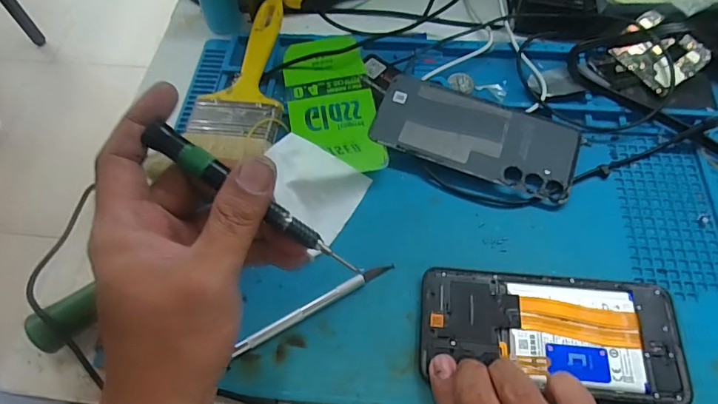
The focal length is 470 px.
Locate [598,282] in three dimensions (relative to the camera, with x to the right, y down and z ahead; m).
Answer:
(0.161, 0.054, 0.314)

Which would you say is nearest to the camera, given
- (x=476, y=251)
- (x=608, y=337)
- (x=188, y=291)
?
(x=188, y=291)

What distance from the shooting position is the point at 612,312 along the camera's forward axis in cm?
30.5

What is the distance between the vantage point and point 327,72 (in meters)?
0.409

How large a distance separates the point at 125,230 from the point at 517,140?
0.939 feet

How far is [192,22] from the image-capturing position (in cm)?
48.3

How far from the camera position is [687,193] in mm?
355

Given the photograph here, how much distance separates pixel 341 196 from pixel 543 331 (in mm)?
170

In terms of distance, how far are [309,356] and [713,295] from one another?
0.902ft

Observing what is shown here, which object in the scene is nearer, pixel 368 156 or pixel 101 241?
pixel 101 241

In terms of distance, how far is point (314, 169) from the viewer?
353mm

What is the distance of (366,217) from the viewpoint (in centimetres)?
35.5

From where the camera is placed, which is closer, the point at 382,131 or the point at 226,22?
the point at 382,131

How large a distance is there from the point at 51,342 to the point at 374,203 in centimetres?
23.6

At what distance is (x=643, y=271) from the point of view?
1.072ft

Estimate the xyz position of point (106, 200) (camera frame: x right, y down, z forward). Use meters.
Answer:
(-0.123, -0.001, 0.228)

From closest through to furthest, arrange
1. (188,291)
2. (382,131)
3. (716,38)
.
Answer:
(188,291), (382,131), (716,38)

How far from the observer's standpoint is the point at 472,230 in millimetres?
348

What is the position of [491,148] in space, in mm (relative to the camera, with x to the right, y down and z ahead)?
(104, -42, 366)

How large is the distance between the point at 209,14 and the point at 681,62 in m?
0.422

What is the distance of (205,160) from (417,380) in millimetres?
186

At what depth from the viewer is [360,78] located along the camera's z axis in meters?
0.405
